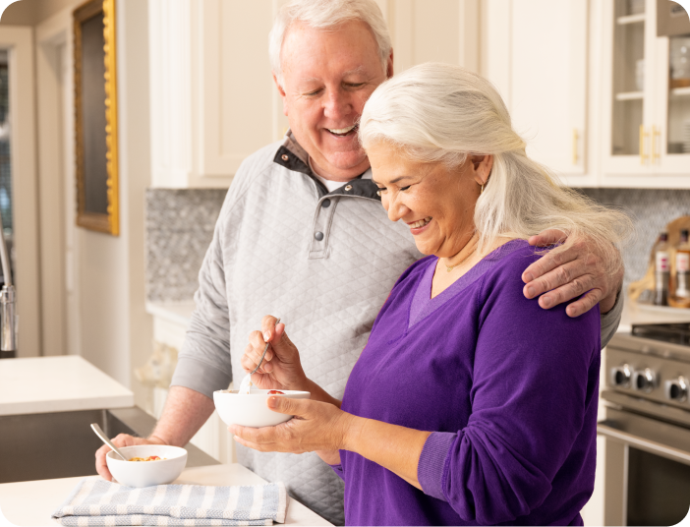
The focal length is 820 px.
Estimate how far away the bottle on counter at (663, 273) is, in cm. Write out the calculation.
Opposite edges: (662, 232), (662, 306)
Actual span ≈ 27.0 cm
Apparent span = 306 - 232 = 74 px
Depth = focal length * actual span / apparent span = 820 * 27.0 / 74 = 299.2 cm
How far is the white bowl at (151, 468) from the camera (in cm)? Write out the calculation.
Opposite edges: (106, 463), (186, 463)
Actual span ≈ 12.4 cm
Apparent span = 186 - 106 = 80 px
Depth = focal length * actual span / apparent span = 820 * 12.4 / 80 = 127.1 cm
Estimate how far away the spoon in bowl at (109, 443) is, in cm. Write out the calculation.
Opposite edges: (91, 423), (123, 460)
Actual span ≈ 7.9 cm
Apparent span = sqrt((123 - 91)^2 + (460 - 423)^2) = 49 px
Depth = focal length * actual span / apparent span = 820 * 7.9 / 49 = 132.2 cm
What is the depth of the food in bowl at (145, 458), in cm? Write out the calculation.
Opposite edges: (128, 459), (165, 457)
Actual span ≈ 6.1 cm
Apparent span = sqrt((165 - 128)^2 + (459 - 457)^2) = 37 px
Depth = focal length * actual span / apparent span = 820 * 6.1 / 37 = 135.2 cm
